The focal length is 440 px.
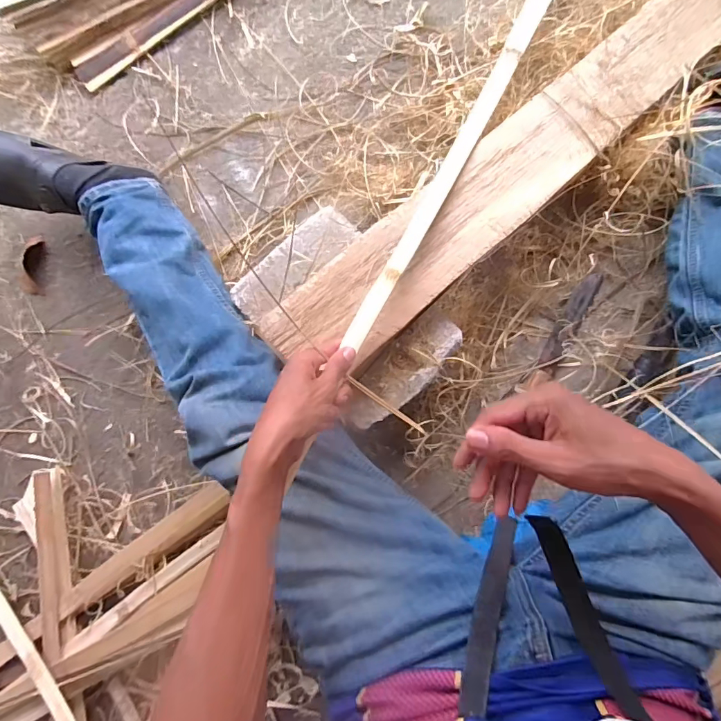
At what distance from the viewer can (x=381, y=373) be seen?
0.577 metres

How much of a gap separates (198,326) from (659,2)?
0.820 meters

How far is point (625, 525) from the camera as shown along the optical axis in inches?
17.25

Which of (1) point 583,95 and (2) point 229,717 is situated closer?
(2) point 229,717

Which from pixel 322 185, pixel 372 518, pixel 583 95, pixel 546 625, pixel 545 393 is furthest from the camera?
pixel 322 185

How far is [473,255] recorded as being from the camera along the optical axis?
55.0 cm

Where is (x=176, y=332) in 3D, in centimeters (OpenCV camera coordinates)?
(-23.4, -3.9, 59.1)

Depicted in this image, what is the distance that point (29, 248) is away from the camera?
76.8cm

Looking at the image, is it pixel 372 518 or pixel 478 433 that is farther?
pixel 372 518

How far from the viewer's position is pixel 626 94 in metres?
0.573

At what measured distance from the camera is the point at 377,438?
66.6cm

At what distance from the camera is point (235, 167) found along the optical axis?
74.6 cm

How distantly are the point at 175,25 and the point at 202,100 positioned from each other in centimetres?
16.3

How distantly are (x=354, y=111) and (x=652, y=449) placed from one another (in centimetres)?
69.6

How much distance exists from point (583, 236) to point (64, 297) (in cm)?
83.6

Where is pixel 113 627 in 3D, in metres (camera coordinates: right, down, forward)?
(-0.326, 0.354, 0.653)

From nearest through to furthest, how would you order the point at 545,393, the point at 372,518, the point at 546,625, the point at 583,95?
the point at 545,393 → the point at 546,625 → the point at 372,518 → the point at 583,95

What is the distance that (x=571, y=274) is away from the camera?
650mm

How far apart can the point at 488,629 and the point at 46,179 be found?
78.2 cm

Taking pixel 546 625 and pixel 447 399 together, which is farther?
pixel 447 399

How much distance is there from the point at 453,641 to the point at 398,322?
0.329 m

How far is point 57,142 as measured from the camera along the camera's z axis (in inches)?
30.70

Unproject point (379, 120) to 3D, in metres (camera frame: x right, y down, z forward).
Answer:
(0.036, -0.413, 0.722)
